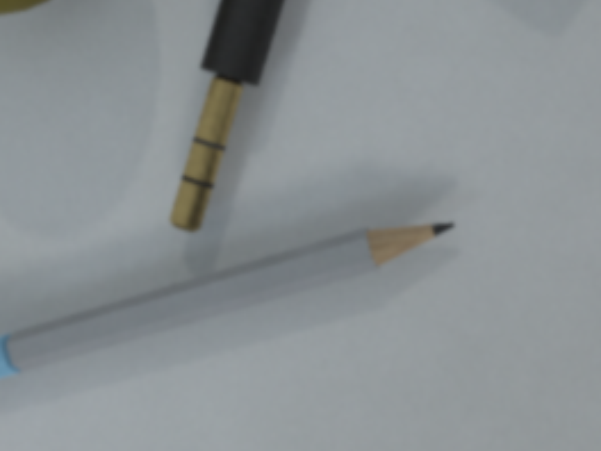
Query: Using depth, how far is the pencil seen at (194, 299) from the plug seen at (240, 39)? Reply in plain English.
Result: Straight-line distance, the pencil seen at (194, 299) to the plug seen at (240, 39): 4.9 centimeters.
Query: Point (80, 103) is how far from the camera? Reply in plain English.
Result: The range from the camera to point (80, 103) is 24.2 centimeters.
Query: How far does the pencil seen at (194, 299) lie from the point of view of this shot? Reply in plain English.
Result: From where the picture was taken, the pencil seen at (194, 299) is about 22.7 centimeters away.
